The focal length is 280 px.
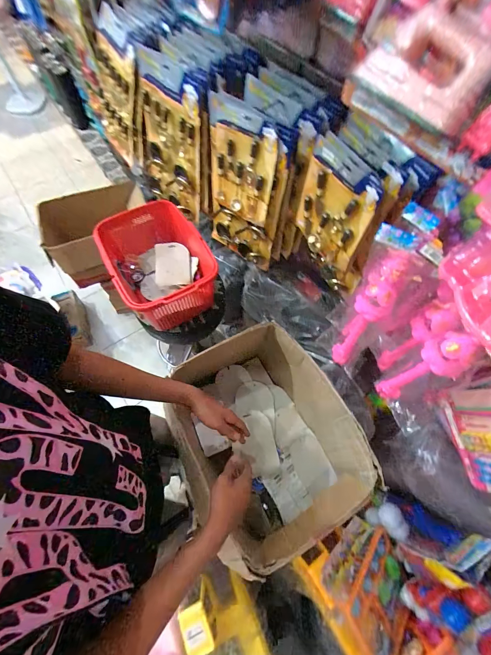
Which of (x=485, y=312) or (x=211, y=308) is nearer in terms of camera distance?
(x=485, y=312)

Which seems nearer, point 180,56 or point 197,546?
point 197,546

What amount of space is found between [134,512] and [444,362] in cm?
59.0

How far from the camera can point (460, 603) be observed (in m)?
0.71

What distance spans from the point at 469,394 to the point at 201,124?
41.91 inches

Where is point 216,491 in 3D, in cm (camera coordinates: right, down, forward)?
(-5.3, 29.7, 51.4)

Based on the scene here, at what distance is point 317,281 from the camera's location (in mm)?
1227

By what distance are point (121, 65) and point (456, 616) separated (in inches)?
75.69

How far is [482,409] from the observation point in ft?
1.92

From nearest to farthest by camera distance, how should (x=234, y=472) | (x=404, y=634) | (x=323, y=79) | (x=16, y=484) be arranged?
1. (x=16, y=484)
2. (x=234, y=472)
3. (x=323, y=79)
4. (x=404, y=634)

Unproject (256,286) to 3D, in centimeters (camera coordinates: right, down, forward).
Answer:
(4.7, -18.7, 127.4)

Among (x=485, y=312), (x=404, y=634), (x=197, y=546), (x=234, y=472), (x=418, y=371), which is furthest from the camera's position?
(x=404, y=634)

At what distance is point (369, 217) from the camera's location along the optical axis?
0.63 m

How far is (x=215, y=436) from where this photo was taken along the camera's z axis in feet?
2.71

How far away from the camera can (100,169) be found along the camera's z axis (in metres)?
2.36

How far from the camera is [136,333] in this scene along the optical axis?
5.995ft

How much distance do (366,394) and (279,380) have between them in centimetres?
28.7

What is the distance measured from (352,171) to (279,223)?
420 mm

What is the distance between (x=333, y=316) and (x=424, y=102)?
0.62m

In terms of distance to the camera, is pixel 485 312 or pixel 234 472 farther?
pixel 234 472

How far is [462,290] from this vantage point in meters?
0.34

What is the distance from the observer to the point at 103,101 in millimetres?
1312

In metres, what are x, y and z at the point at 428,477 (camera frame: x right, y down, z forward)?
(0.520, 0.426, 0.802)
